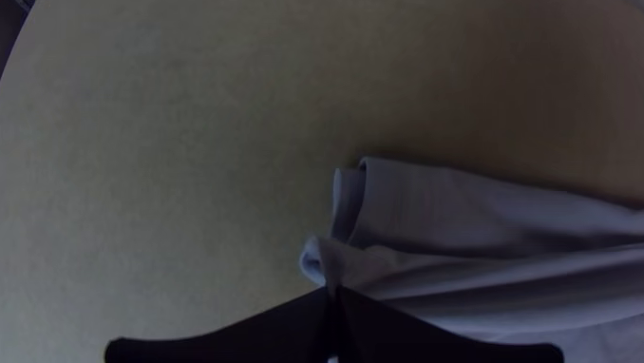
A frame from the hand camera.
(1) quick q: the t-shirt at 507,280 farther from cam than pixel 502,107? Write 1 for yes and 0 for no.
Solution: 0
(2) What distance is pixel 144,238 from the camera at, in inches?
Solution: 5.7
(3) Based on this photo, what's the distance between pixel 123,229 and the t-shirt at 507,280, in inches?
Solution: 7.8
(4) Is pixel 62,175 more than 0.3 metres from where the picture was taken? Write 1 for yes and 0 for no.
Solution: 0
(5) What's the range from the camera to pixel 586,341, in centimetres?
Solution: 13.9
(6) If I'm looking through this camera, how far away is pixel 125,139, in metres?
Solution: 0.154
